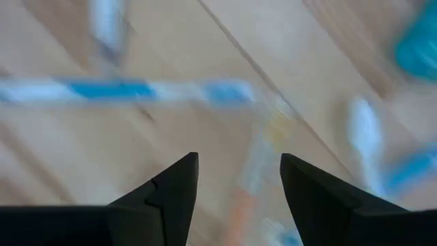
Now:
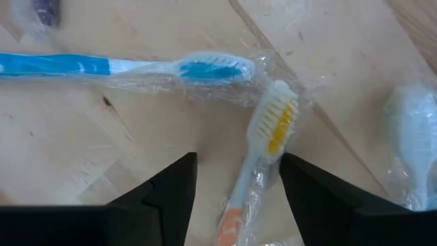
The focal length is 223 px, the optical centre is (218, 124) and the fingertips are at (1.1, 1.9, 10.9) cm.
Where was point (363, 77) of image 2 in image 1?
[326, 93]
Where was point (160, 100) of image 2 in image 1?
[188, 113]
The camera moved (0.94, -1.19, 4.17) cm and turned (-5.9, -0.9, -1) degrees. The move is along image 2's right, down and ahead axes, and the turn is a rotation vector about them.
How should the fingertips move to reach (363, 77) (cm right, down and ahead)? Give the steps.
In image 1: (326, 93)
Lens distortion: small
Corrected for the turn = (326, 93) rotated by (5.9, 0.9, 1) degrees = (333, 71)
Disparity in x = 333 - 363 = -30 px
Pixels from centre = 333 - 218 = 115 px
Depth = (focal length * move right - pixels from centre * move ahead) / disparity = (223 * 0.94 - 115 * 4.17) / (-30) = (209.62 - 479.55) / (-30) = -269.93 / (-30) = 9.0 cm
Right of the camera = (x - centre x) * depth / focal length = (363 - 218) * 9.0 / 223 = 5.9 cm
Down from the camera = (y - centre y) * depth / focal length = (77 - 124) * 9.0 / 223 = -1.9 cm
Offset = (right, down, depth) - fingertips = (5.9, -1.9, 9.0) - (1.1, 1.9, 10.9) = (4.8, -3.8, -1.9) cm
Is that point where the fingertips would close? no
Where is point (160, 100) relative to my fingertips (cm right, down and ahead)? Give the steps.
In image 1: (188, 113)
Lens distortion: small
Corrected for the turn = (188, 113) rotated by (5.9, 0.9, 1) degrees = (192, 89)
Disparity in x = 192 - 160 = 32 px
Pixels from centre = 192 - 218 = -26 px
Depth = (focal length * move right - pixels from centre * move ahead) / disparity = (223 * 0.94 - (-26) * 4.17) / 32 = (209.62 - (-108.42)) / 32 = 318.04 / 32 = 9.9 cm
Right of the camera = (x - centre x) * depth / focal length = (160 - 218) * 9.9 / 223 = -2.6 cm
Down from the camera = (y - centre y) * depth / focal length = (100 - 124) * 9.9 / 223 = -1.1 cm
Offset = (right, down, depth) - fingertips = (-2.6, -1.1, 9.9) - (1.1, 1.9, 10.9) = (-3.7, -3.0, -1.0) cm
Is that point where the fingertips would close? no
